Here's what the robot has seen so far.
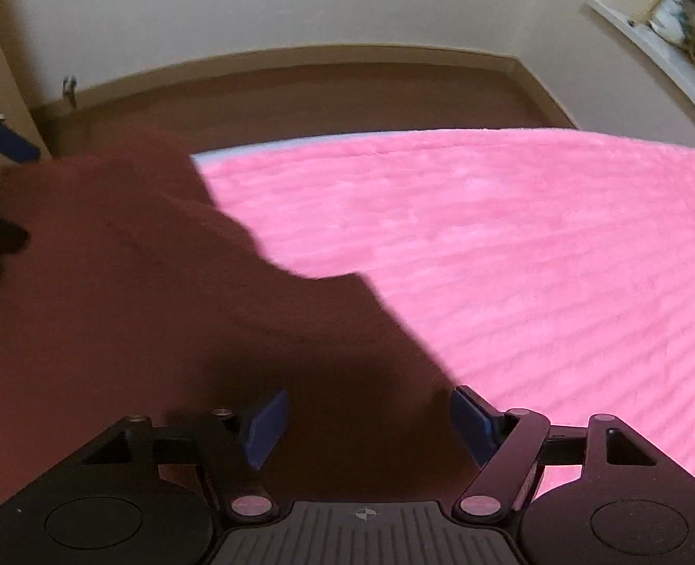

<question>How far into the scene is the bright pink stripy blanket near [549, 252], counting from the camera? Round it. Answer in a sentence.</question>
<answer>That's 21 centimetres.</answer>
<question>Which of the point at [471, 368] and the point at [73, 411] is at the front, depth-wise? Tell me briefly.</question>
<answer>the point at [73, 411]</answer>
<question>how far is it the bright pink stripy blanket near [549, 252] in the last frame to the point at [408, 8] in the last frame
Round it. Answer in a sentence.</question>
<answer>It comes to 119 centimetres.</answer>
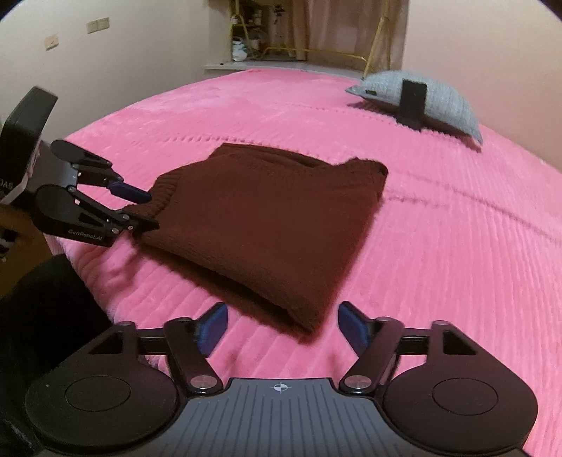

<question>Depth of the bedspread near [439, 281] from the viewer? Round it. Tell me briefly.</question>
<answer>Roughly 23 centimetres from the viewpoint.</answer>
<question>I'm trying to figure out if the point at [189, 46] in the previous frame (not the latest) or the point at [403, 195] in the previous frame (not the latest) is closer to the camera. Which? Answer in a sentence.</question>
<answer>The point at [403, 195] in the previous frame (not the latest) is closer to the camera.</answer>
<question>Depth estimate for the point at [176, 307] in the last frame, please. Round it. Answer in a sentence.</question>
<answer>I'd estimate 21 centimetres.</answer>
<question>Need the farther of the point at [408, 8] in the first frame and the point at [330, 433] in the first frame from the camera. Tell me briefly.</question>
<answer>Farther: the point at [408, 8] in the first frame</answer>
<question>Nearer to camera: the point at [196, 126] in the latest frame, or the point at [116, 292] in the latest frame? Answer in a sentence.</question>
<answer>That would be the point at [116, 292] in the latest frame.</answer>
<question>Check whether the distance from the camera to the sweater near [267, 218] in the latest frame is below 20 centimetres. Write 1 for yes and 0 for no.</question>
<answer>0</answer>
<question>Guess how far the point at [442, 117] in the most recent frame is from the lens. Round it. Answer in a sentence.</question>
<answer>Its depth is about 58 centimetres.</answer>
